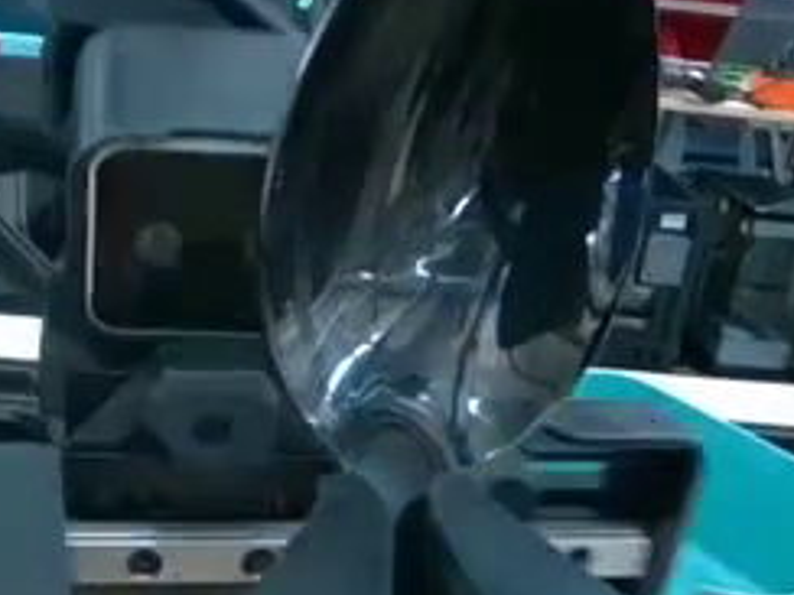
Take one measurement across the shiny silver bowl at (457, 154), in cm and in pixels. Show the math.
Physical span ≈ 3.5 cm
Edges: (292, 104), (605, 192)
Span in pixels = √((605 − 292)² + (192 − 104)²) = 325 px
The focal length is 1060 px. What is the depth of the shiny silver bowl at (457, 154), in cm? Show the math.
Depth = focal length × physical span ÷ span in pixels = 1060 × 3.5 ÷ 325 = 11.4 cm
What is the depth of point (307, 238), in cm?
10.9
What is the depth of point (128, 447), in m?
0.188
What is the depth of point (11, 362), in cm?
70.4
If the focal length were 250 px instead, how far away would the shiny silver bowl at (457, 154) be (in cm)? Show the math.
Depth = focal length × physical span ÷ span in pixels = 250 × 3.5 ÷ 325 = 2.7 cm
